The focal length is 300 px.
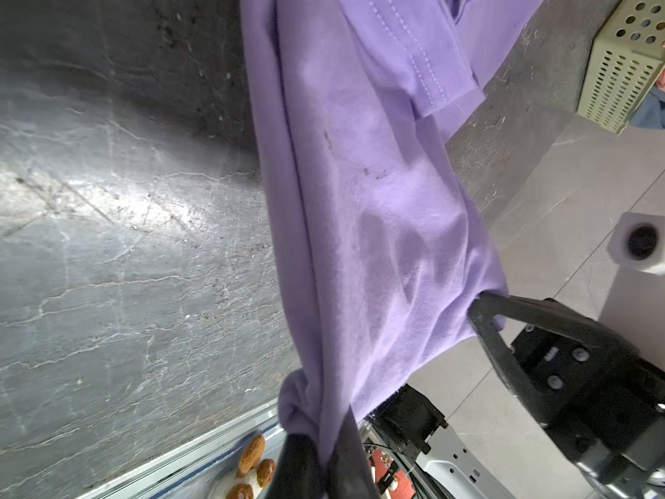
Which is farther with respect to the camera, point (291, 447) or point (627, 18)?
point (627, 18)

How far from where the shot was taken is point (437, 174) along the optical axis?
0.15 meters

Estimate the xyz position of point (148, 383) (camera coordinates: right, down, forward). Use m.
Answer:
(-0.108, 0.073, 0.175)

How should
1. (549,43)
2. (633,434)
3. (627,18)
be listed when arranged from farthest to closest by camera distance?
(627,18) → (549,43) → (633,434)

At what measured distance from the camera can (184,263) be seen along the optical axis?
0.14m

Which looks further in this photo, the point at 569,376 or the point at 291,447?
the point at 569,376

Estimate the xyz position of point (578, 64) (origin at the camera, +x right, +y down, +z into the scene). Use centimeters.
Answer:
(33.8, -23.9, 42.1)

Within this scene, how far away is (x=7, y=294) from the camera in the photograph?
0.323ft

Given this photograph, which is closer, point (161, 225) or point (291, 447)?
point (291, 447)

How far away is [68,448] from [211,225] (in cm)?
14.1

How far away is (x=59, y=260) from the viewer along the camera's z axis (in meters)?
0.10

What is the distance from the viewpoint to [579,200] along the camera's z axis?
0.66 metres

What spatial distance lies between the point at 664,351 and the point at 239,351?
0.838ft

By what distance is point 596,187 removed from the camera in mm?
646

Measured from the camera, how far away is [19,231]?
0.09 m

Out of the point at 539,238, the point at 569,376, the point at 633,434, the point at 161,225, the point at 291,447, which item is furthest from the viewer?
the point at 539,238

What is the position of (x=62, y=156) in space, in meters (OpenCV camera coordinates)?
(-0.081, -0.026, 0.088)

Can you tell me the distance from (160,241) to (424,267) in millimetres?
122

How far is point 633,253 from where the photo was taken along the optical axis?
0.623ft

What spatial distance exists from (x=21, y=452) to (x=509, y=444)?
858 millimetres

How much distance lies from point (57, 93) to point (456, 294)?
18.4 cm

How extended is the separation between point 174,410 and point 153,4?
0.729 ft

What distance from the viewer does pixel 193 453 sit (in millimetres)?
274
